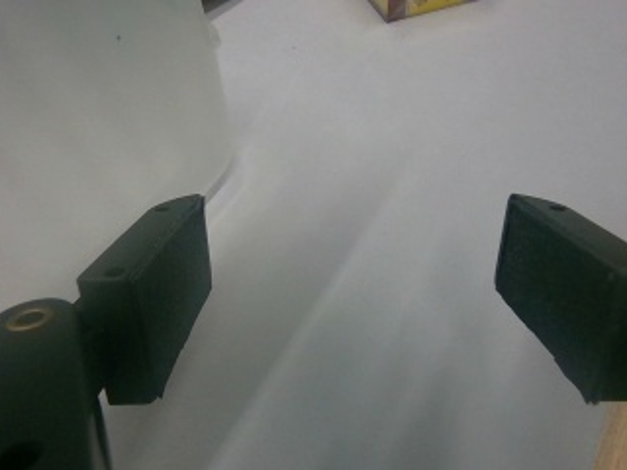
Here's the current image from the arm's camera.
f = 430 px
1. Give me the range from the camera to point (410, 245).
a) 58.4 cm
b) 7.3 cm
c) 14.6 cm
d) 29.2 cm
c)
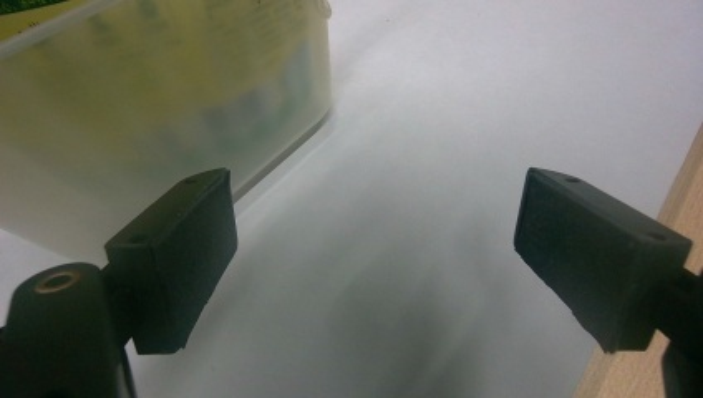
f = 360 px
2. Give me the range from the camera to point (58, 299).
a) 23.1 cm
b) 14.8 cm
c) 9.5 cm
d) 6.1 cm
d)
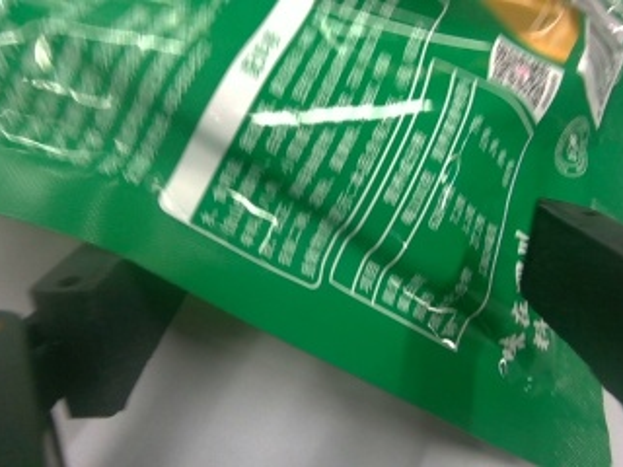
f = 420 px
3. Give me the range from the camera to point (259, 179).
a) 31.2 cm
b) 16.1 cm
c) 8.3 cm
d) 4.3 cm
c)
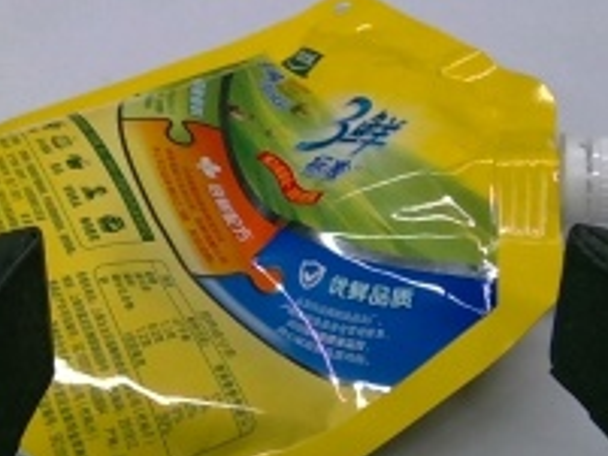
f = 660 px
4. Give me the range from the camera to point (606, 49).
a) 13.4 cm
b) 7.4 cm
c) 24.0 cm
c)
